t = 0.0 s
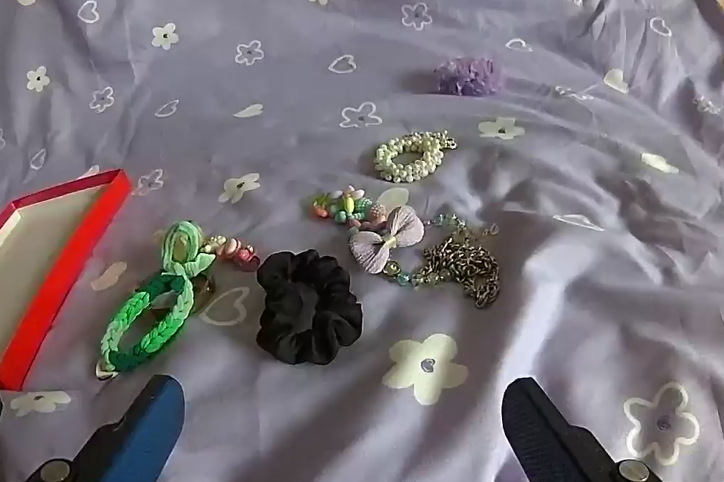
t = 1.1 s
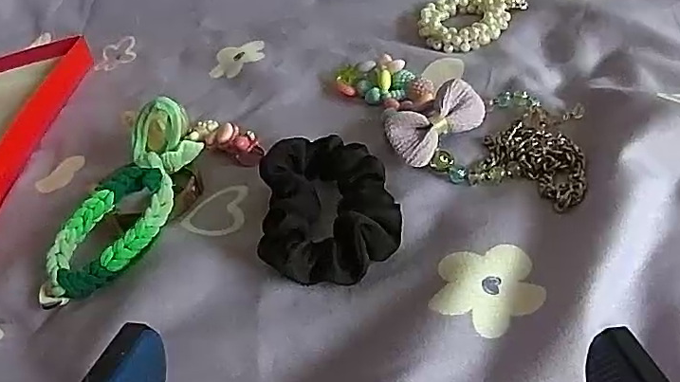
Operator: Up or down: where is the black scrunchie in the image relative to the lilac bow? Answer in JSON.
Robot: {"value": "down"}
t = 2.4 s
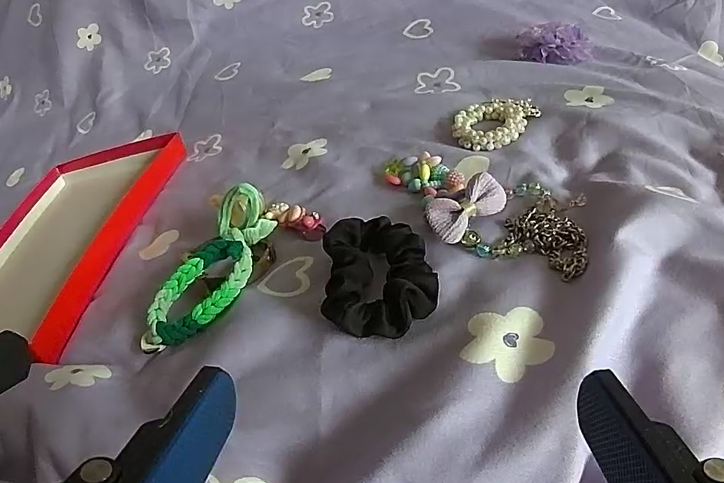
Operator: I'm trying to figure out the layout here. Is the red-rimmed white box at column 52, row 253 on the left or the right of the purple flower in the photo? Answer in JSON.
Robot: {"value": "left"}
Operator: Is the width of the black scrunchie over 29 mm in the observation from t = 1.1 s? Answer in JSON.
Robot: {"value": true}
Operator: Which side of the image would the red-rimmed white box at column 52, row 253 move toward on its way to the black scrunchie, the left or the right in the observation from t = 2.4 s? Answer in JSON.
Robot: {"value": "right"}
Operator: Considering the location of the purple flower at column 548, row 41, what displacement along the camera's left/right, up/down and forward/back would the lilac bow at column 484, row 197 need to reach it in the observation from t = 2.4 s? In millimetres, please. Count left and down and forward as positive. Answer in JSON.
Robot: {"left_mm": -97, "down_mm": -173, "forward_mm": 152}
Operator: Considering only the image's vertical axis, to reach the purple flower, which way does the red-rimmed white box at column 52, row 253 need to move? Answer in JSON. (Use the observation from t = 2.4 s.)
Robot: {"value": "up"}
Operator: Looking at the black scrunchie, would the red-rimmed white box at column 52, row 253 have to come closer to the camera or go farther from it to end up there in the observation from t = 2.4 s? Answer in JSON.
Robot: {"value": "closer"}
